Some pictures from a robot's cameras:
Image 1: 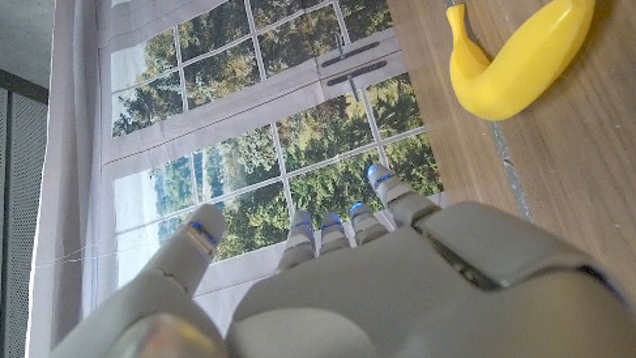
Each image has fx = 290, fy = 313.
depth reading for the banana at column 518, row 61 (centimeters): 15.6
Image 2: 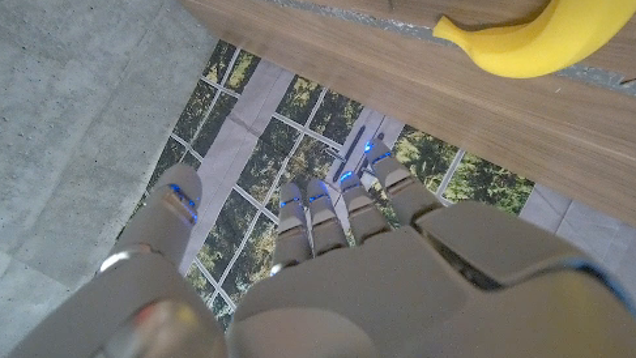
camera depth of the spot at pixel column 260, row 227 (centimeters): 65.8
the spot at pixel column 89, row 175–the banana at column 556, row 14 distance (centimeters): 105.7
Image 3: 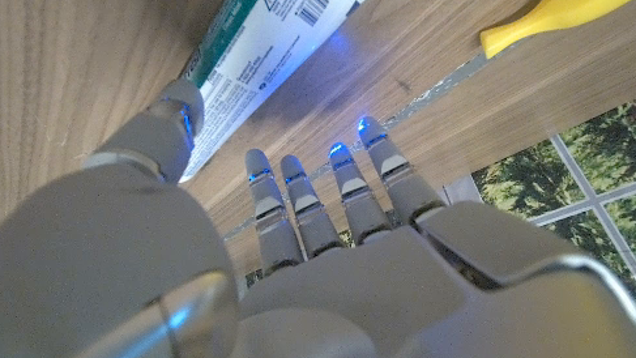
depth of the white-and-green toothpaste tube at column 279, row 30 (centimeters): 13.3
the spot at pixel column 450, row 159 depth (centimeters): 37.7
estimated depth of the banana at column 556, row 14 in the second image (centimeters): 15.7
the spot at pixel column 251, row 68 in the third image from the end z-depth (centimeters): 65.5
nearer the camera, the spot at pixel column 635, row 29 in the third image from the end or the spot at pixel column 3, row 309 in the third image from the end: spot at pixel column 635, row 29 in the third image from the end
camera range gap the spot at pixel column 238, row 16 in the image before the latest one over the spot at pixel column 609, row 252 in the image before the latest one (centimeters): 23.3
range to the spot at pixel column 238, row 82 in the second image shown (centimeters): 85.5
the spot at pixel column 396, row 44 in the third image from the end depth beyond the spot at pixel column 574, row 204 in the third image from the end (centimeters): 39.9
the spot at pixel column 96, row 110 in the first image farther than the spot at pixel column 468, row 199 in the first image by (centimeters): 34.0
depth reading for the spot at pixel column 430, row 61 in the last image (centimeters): 19.9
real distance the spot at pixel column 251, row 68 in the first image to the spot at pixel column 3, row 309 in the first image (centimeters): 122.6
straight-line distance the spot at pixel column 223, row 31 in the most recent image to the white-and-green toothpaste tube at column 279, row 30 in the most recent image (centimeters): 2.5
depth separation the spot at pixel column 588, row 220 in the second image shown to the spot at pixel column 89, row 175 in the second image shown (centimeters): 45.7
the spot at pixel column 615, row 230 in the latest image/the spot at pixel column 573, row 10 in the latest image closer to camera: spot at pixel column 573, row 10 in the latest image
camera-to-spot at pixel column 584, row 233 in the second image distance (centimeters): 39.3
